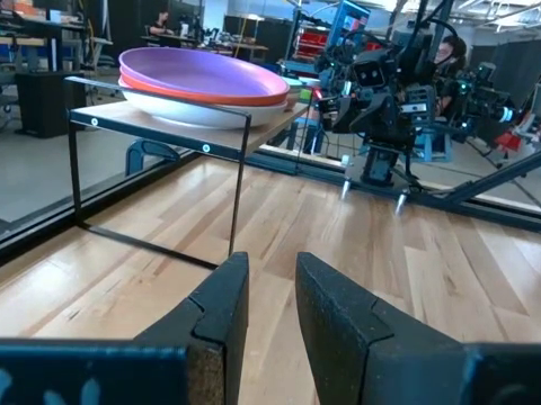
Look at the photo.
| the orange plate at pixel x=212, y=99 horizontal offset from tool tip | Left by 4.1 cm |
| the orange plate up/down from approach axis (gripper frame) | Up by 3.1 cm |
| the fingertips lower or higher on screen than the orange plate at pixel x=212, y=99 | Lower |
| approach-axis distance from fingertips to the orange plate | 27.0 cm |
